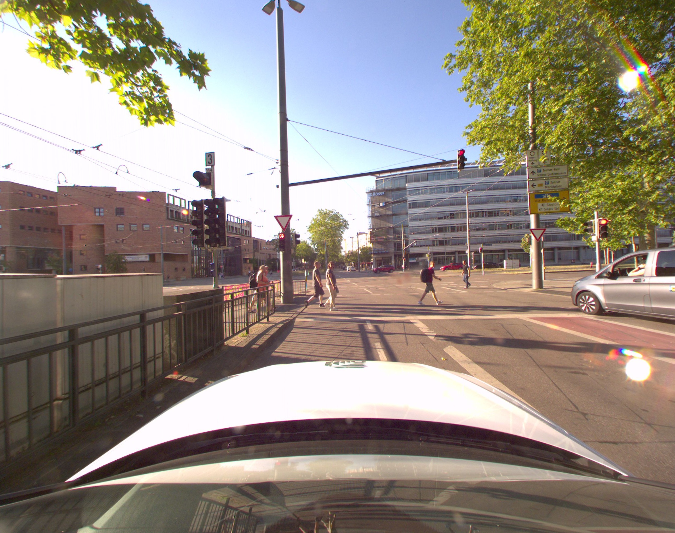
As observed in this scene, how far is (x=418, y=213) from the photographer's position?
6365 centimetres

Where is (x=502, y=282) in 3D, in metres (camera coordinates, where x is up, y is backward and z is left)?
(-1.35, -19.53, -12.41)

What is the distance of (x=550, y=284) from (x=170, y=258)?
72.9 m

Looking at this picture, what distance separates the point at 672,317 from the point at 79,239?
8079cm

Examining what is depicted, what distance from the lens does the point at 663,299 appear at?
18.6 ft

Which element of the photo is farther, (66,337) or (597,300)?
(597,300)

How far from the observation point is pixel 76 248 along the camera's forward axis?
54.4m

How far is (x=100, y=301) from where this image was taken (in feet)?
8.42

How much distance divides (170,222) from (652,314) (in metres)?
71.8

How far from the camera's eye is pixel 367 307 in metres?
9.48

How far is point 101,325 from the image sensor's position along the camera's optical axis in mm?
2567

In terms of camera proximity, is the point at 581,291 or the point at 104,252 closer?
the point at 581,291

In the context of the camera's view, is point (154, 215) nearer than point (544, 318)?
No

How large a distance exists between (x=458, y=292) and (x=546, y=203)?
678 cm

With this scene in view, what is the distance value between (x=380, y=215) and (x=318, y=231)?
56.5ft

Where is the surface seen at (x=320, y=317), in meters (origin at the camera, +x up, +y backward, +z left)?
(-1.59, -7.70, 0.66)

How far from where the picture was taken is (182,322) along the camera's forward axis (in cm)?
352

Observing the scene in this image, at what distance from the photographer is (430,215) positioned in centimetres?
6301

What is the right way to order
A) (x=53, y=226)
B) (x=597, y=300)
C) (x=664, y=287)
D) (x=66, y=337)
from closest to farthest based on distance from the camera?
1. (x=66, y=337)
2. (x=664, y=287)
3. (x=597, y=300)
4. (x=53, y=226)

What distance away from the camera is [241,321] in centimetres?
533

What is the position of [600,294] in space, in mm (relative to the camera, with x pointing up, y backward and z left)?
(-825, -7075, -7247)

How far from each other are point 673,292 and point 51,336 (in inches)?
402

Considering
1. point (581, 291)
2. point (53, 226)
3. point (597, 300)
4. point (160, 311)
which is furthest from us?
point (53, 226)
